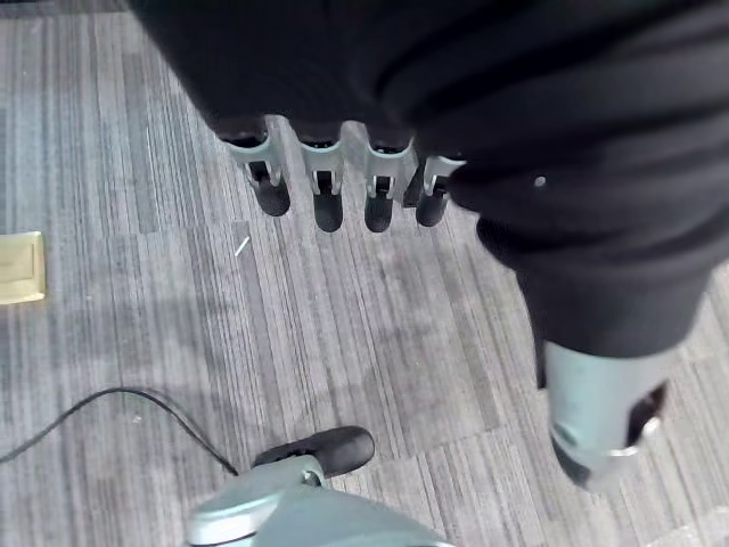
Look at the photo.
- the surface at 130,354 observed depth: 550 millimeters
- the surface at 133,405 depth value: 534 millimeters
- sensor-to-surface at 271,450 distance: 537 millimeters
- estimated depth of the surface at 213,165: 640 millimeters
